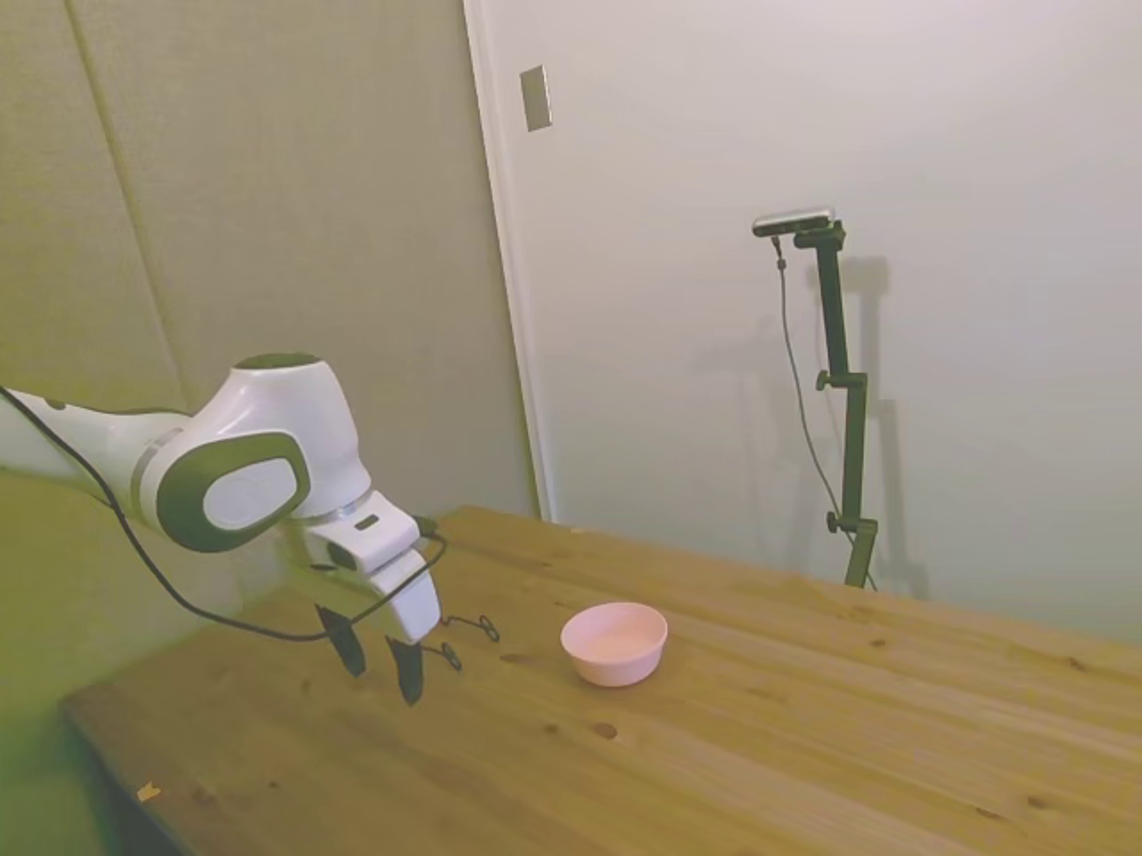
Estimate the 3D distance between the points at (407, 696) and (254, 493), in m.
0.268
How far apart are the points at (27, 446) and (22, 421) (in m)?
0.019
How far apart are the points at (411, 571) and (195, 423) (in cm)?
20.7
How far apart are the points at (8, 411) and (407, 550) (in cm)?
30.6
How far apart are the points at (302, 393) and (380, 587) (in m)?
0.173
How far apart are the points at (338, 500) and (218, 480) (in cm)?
11.0
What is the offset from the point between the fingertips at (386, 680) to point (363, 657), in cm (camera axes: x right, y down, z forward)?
-3.1, -1.6, 2.4
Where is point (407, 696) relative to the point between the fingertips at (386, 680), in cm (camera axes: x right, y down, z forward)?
3.1, 0.1, -3.9
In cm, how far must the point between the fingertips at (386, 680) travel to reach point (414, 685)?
5.1
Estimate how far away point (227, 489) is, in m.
0.511
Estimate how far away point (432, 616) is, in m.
0.617
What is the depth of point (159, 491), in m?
0.500
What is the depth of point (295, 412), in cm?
56.1
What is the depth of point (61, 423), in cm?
53.1
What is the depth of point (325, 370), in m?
0.589
